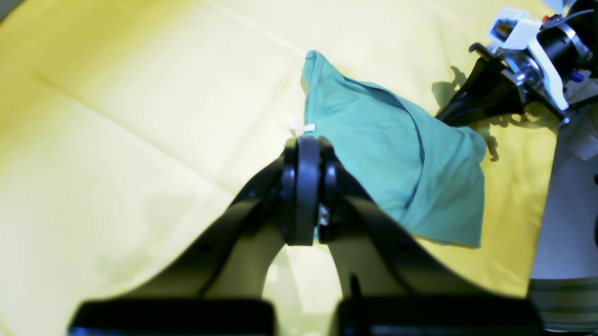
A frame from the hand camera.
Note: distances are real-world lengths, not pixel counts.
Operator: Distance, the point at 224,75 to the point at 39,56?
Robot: 23.3 centimetres
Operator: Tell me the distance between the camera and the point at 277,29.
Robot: 38.9 centimetres
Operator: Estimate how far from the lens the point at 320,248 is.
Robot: 28.4 centimetres
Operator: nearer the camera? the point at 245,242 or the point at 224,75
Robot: The point at 245,242
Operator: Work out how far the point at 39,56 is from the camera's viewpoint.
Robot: 31.8 centimetres
